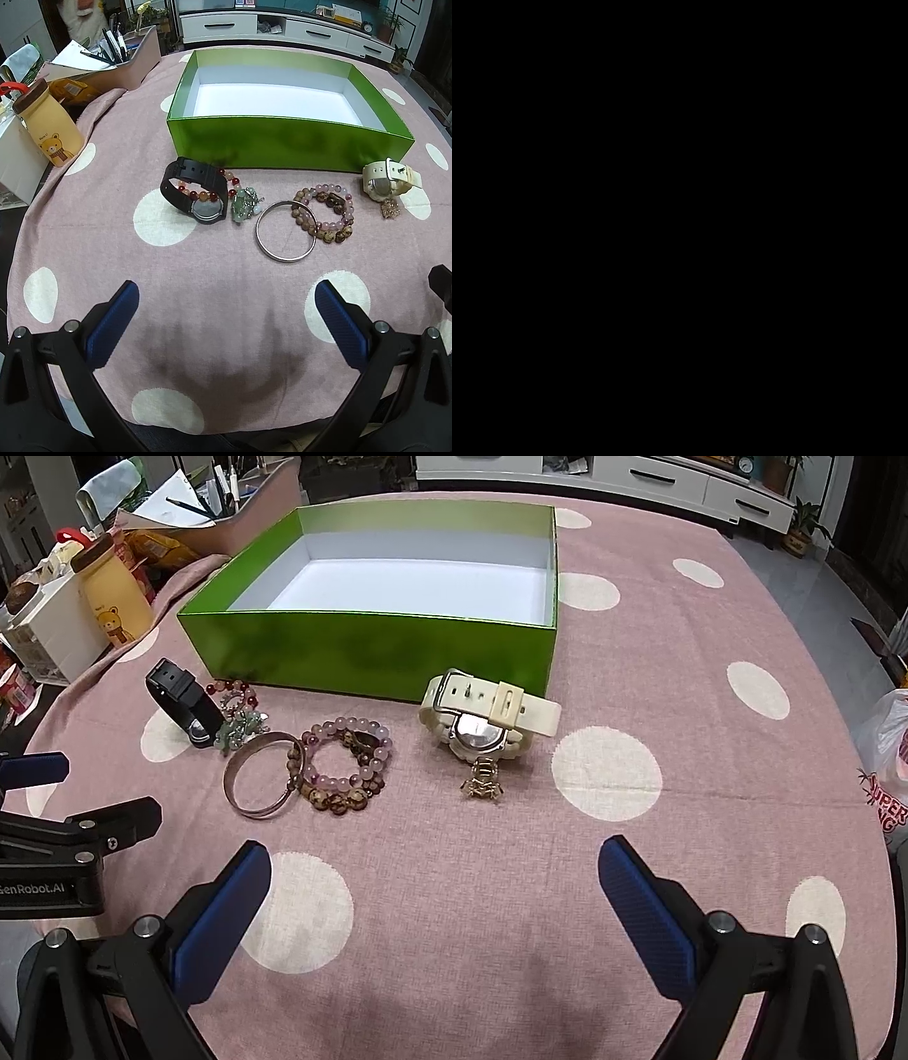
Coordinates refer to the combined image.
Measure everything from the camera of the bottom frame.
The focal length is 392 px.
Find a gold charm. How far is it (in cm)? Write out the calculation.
Position in the image: (483, 785)
Endpoints: (477, 799), (495, 763)
Span in the image = √((495 − 477)² + (799 − 763)²) = 40 px
True span ≈ 2.3 cm
Depth = focal length × true span ÷ span in the image = 392 × 2.3 ÷ 40 = 22.5 cm
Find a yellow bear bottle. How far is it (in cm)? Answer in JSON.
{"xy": [115, 597], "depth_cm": 32.2}
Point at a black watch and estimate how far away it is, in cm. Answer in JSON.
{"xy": [185, 698], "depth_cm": 22.6}
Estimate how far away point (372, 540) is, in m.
0.383
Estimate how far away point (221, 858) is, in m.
0.203
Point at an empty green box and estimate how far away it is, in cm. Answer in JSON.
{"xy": [370, 648], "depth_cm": 23.3}
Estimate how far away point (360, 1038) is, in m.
0.141
